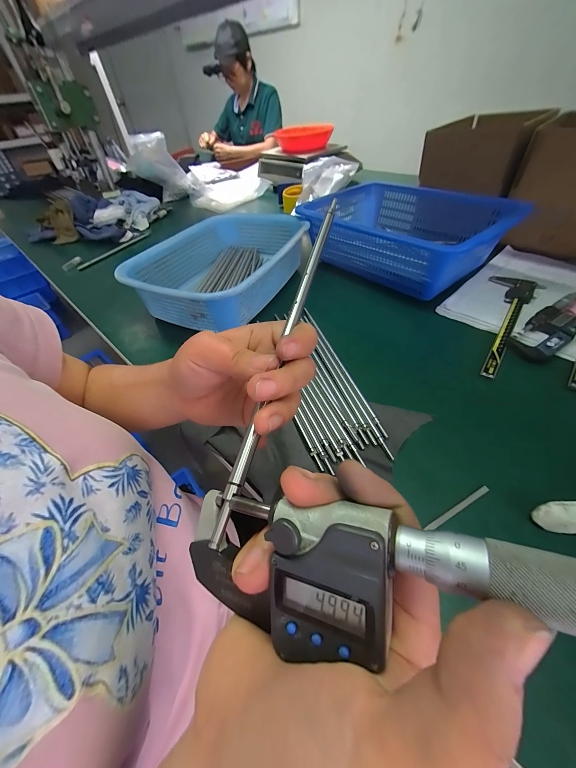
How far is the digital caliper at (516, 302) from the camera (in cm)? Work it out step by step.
Opposite edges: (533, 281), (481, 376)
Real size ≈ 16.9 cm
Size in pixels = sqrt((533 - 481)^2 + (376 - 281)^2) = 108 px
Focal length ≈ 280 px
Distance from the camera = focal length * real size / size in pixels = 280 * 16.9 / 108 = 43.8 cm
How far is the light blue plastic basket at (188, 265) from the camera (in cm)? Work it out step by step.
Opposite edges: (146, 309), (308, 225)
Real size ≈ 34.6 cm
Size in pixels = sqrt((308 - 146)^2 + (309 - 225)^2) = 182 px
Distance from the camera = focal length * real size / size in pixels = 280 * 34.6 / 182 = 53.2 cm
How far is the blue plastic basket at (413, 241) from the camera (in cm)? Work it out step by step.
Opposite edges: (294, 210), (500, 239)
Real size ≈ 41.7 cm
Size in pixels = sqrt((500 - 294)^2 + (239 - 210)^2) = 208 px
Distance from the camera = focal length * real size / size in pixels = 280 * 41.7 / 208 = 56.1 cm
